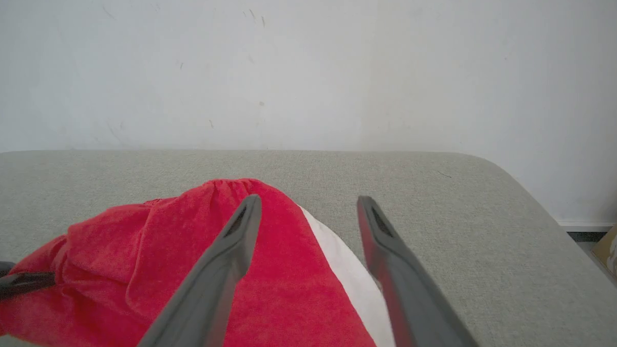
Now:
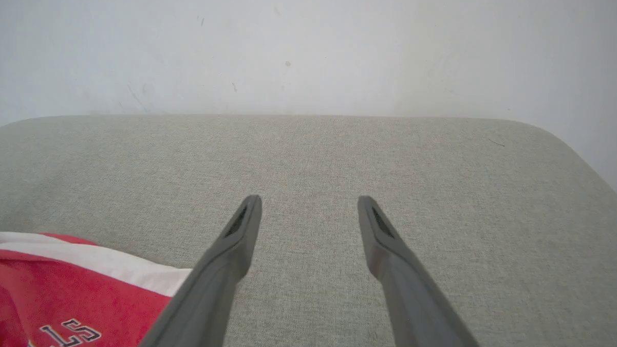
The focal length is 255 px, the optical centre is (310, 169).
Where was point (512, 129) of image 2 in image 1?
[460, 162]
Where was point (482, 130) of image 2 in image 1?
[434, 163]
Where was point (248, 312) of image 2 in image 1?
hidden
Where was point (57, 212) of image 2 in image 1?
[31, 248]
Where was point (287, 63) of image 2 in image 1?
[261, 103]
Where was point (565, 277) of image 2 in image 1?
[498, 293]
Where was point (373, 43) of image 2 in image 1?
[337, 87]
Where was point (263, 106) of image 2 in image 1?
[239, 141]
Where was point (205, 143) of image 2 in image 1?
[180, 179]
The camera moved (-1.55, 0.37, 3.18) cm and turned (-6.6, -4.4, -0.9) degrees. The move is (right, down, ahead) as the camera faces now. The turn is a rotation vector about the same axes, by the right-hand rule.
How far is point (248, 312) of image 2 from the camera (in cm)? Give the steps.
Same point in image 1: hidden, so can't triangulate
Depth ≈ 18.2 cm
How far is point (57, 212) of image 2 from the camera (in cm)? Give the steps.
Same point in image 1: (31, 248)
Lens distortion: too large to triangulate
Depth ≈ 26.0 cm
